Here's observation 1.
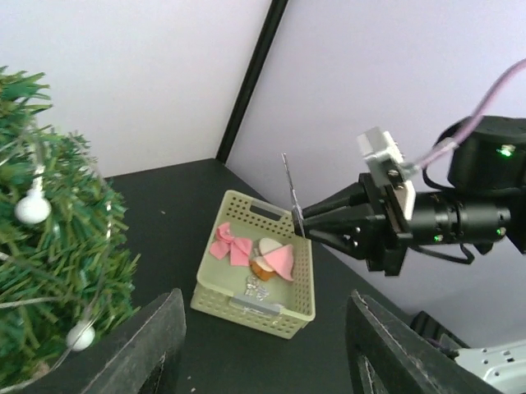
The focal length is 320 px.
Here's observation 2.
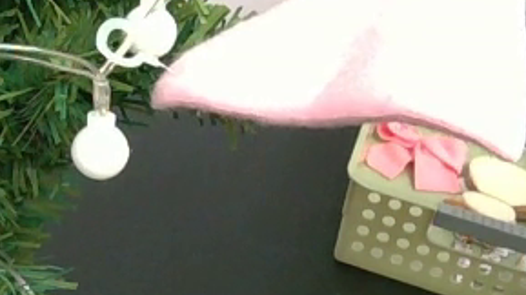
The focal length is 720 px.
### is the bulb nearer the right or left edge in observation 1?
left

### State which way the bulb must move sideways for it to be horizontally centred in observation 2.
right

